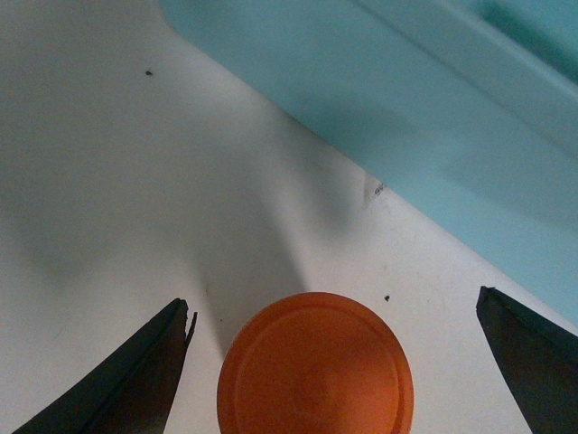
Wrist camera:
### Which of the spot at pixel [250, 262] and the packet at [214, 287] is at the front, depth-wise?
Not found

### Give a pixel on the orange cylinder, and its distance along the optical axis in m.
[315, 371], 0.084 metres

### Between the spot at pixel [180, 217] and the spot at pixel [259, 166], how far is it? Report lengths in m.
Roughly 0.046 metres

